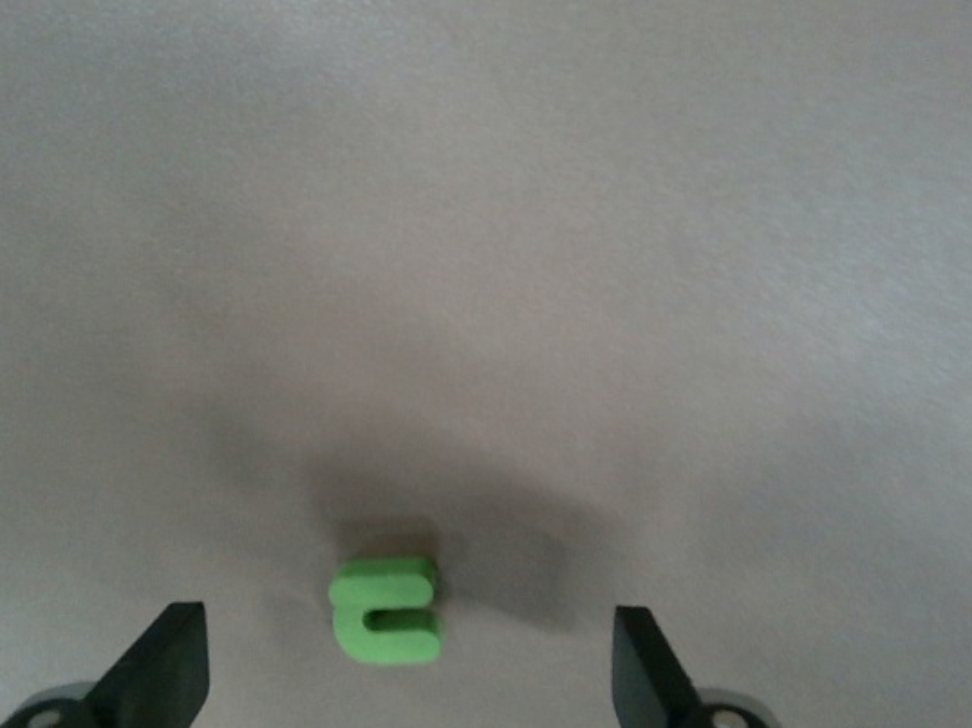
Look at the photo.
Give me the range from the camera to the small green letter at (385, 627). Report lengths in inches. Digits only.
6.5

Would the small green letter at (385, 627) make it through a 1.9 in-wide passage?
Yes.

